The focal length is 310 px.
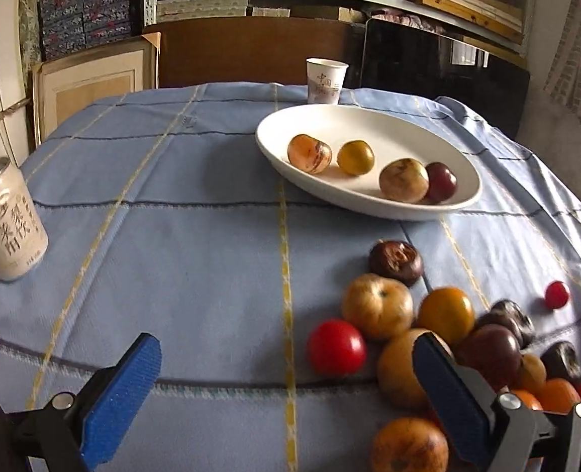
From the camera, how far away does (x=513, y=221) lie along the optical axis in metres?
0.30

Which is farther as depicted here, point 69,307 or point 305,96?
point 305,96

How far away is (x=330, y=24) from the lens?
1.09 m

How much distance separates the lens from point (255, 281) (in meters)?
0.21

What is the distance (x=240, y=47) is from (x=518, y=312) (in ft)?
4.32

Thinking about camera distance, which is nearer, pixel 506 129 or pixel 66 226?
pixel 66 226

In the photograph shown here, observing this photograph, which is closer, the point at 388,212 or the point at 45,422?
the point at 45,422

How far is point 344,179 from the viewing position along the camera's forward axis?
0.31 m

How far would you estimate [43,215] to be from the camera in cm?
24.3

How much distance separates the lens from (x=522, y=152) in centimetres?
47.2

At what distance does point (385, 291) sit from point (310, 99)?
0.44m

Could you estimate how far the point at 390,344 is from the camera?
158 millimetres

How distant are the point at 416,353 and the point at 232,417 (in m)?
0.10

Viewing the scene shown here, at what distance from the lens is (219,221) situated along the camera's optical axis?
0.834ft

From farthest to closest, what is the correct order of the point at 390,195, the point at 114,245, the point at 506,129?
the point at 506,129
the point at 390,195
the point at 114,245

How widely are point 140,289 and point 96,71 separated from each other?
4.294ft

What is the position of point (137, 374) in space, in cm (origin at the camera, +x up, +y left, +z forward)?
(-4.5, 5.1, 8.6)

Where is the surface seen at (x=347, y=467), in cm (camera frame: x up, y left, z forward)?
(-11.3, -2.9, 11.9)

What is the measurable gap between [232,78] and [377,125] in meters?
0.99

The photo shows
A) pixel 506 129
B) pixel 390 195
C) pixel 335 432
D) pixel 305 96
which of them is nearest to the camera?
pixel 335 432

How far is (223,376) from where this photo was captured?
155mm

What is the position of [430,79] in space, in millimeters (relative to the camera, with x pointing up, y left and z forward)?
(713, -629, 1166)

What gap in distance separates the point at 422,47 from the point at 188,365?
1434mm
